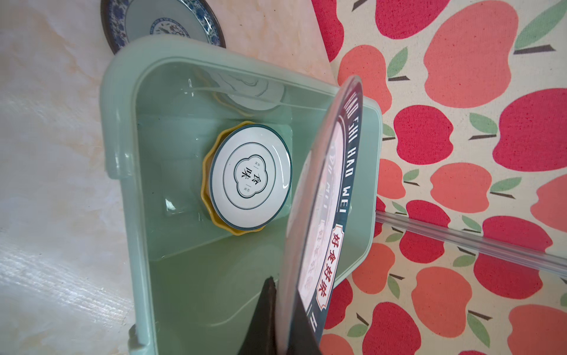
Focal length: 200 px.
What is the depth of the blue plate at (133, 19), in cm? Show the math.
True size: about 14.5 cm
Opposite edges: (103, 26), (217, 20)
Size in the image = sqrt((217 - 103)^2 + (26 - 20)^2) = 114 px
Distance = focal length * true size / size in the image = 200 * 14.5 / 114 = 25.4 cm
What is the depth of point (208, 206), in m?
0.31
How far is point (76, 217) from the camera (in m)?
0.24
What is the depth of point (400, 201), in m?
0.75
